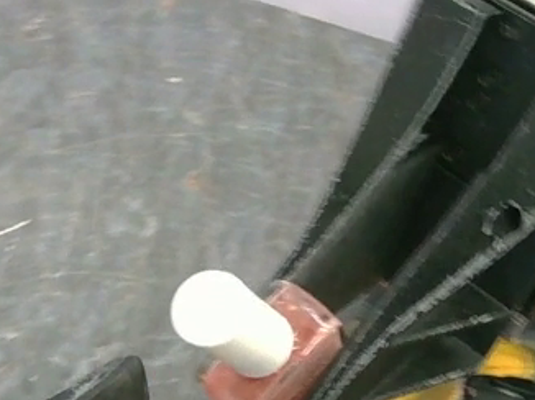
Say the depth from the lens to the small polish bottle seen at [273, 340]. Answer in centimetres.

Approximately 15.7 centimetres.

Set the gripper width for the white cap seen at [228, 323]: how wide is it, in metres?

Probably around 0.015 metres.

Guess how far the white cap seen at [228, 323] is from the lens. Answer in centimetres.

It's 14.0 centimetres away.

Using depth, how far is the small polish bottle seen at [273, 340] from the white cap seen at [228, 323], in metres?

Best guess: 0.018 metres.

